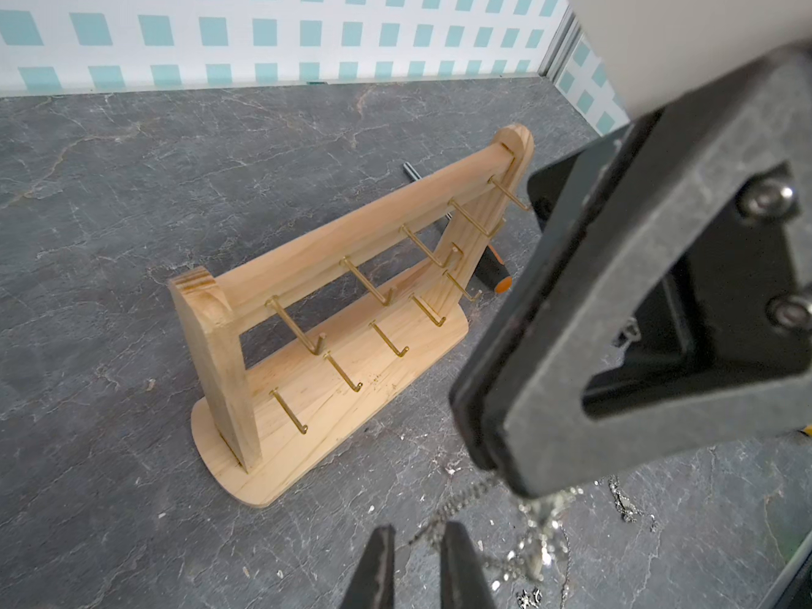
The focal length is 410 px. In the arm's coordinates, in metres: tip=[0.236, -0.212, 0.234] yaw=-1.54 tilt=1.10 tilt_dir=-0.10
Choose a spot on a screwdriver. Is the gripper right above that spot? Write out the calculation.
Screwdriver: pixel (491, 280)
Where the gripper would land: (416, 554)
Gap right in the image ≈ 0.133 m
Gap up in the image ≈ 0.272 m
Image right, in the arm's axes = (cos(yaw), sin(yaw)) = (cos(-1.54), sin(-1.54)) = (0.031, -1.000)
Image up, in the arm's axes = (-sin(yaw), cos(yaw)) = (1.000, 0.031)
Move = gap right × image right + gap up × image up = 0.133 × (0.031, -1.000) + 0.272 × (1.000, 0.031) = (0.276, -0.125) m
New position = tip + move = (0.236, -0.212) + (0.276, -0.125) = (0.512, -0.337) m
Distance to move = √(0.276² + (-0.125)²) = 0.303 m
Lined up (within 0.02 m)? 0.303 ≥ 0.02, so no
